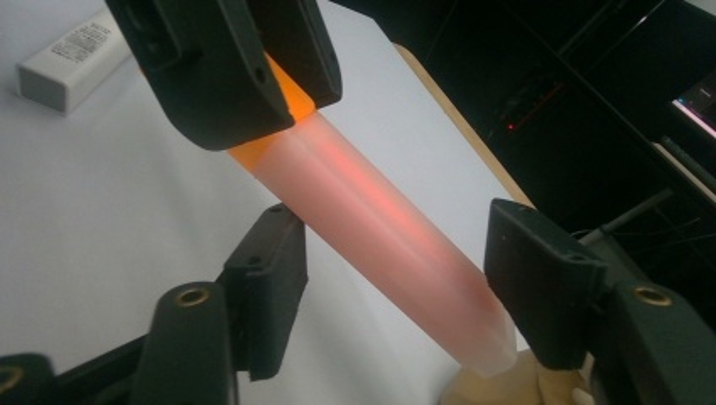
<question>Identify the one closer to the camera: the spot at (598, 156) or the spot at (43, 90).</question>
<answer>The spot at (43, 90), I think.</answer>
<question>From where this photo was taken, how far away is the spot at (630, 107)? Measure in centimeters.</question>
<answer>It's roughly 164.3 cm from the lens.</answer>
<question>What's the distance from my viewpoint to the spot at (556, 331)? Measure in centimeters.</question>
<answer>7.2 cm or so.</answer>
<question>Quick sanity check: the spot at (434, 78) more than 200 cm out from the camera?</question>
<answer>no</answer>
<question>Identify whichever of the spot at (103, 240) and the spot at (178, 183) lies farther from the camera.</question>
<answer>The spot at (178, 183), by depth.</answer>
